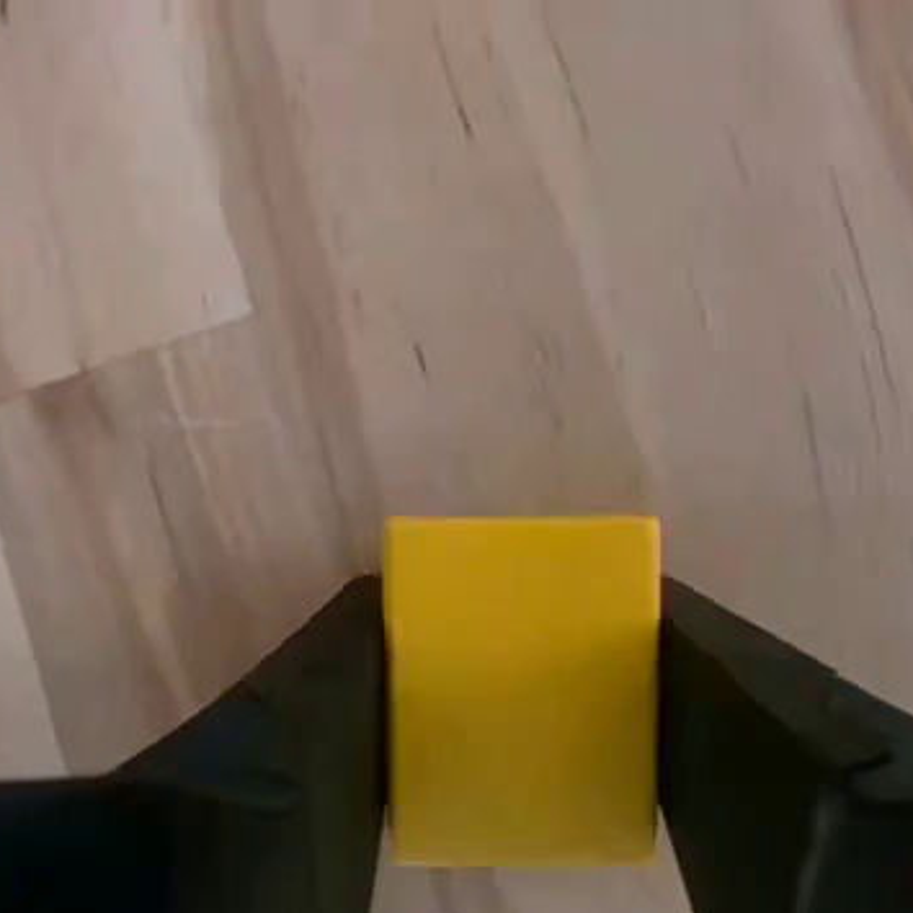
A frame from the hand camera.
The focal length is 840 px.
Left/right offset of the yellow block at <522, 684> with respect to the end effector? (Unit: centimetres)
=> 0.2 cm to the left.
